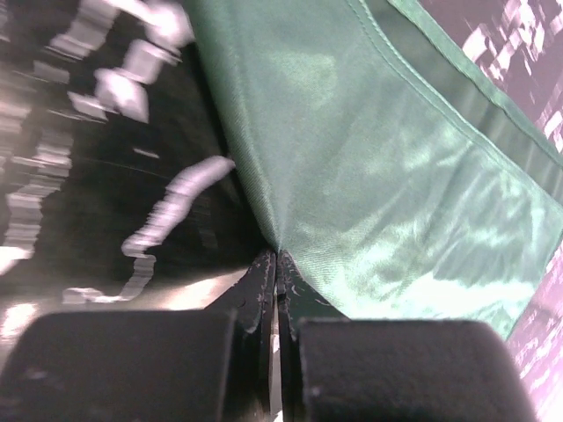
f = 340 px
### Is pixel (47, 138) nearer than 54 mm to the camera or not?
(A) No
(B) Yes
A

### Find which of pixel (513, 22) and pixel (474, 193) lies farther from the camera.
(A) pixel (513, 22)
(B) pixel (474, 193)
B

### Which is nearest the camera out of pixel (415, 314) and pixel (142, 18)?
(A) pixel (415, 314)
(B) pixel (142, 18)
B

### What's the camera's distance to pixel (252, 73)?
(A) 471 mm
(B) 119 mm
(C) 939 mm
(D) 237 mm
B

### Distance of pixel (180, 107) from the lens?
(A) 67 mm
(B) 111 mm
B

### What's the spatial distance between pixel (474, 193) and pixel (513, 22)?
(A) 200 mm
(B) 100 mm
B

